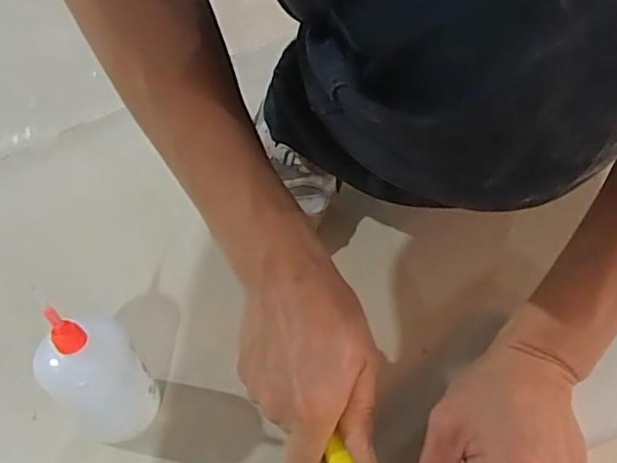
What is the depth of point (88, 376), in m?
0.346
